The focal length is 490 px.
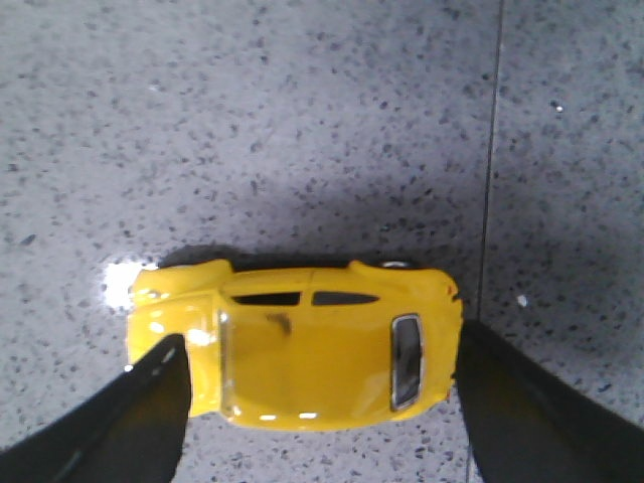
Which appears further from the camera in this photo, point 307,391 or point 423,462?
point 423,462

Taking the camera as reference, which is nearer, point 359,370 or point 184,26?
point 359,370

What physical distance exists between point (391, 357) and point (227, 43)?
0.361 ft

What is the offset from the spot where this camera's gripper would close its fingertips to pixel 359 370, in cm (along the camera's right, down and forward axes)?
(0.8, 0.5, 1.5)

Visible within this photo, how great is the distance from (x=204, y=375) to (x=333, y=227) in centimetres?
6.1

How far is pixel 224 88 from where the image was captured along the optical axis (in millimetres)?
163

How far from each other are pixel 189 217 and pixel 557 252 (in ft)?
0.400

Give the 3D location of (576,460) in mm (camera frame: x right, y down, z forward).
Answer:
(34, 30, 65)

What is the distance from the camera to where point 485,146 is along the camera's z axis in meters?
0.160

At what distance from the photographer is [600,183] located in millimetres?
159

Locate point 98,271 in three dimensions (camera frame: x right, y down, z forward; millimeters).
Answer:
(-76, 14, 171)

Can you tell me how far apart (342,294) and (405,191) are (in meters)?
0.045

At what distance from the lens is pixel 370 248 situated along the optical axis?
6.51 inches

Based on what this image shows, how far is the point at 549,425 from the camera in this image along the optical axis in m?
0.073

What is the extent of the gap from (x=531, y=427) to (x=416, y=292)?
6.4 cm

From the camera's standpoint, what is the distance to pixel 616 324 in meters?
0.163

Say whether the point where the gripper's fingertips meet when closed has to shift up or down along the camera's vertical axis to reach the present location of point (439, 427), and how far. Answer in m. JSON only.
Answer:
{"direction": "down", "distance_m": 0.035}

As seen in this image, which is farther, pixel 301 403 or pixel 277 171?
pixel 277 171

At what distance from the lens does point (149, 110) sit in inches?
6.49

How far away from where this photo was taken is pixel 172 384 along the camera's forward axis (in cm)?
9.9

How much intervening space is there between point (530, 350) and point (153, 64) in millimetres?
156

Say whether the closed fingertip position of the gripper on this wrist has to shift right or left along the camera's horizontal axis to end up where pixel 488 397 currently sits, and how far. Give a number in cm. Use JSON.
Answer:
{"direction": "right", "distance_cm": 3.0}

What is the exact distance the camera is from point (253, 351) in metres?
0.134

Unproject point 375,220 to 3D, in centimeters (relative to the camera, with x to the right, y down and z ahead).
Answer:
(1.9, -0.3, 16.4)

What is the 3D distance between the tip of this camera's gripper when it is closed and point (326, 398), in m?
0.020
